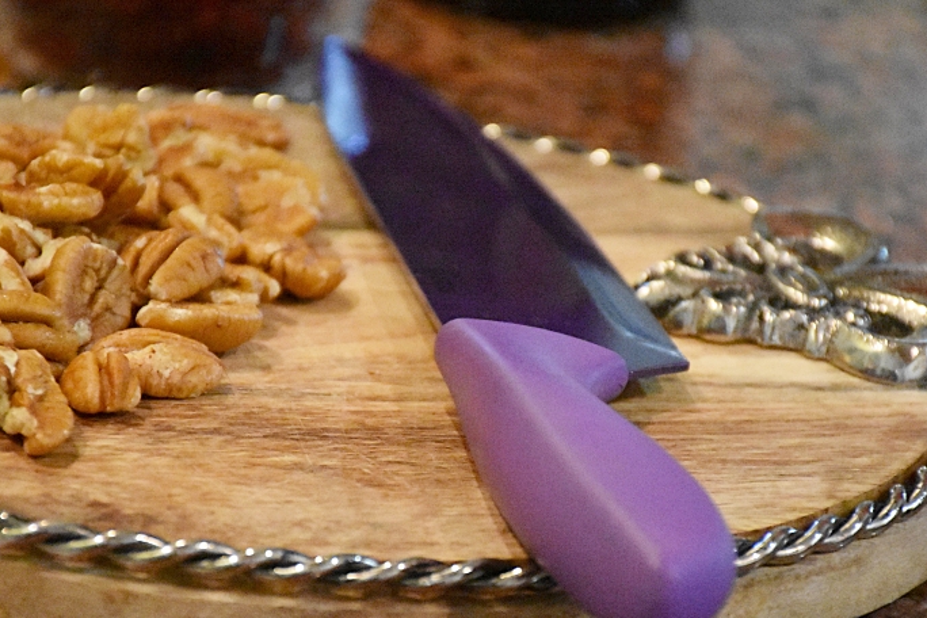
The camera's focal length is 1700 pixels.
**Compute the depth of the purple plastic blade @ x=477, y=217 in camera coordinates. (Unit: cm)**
43.4 centimeters

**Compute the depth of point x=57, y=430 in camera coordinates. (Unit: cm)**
34.0 centimeters

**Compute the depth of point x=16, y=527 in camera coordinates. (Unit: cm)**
32.0 centimeters

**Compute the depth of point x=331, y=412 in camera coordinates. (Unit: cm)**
36.9 centimeters

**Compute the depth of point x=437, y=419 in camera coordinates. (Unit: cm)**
36.9 centimeters

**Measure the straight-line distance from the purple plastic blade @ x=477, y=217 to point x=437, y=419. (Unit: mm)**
81 millimeters

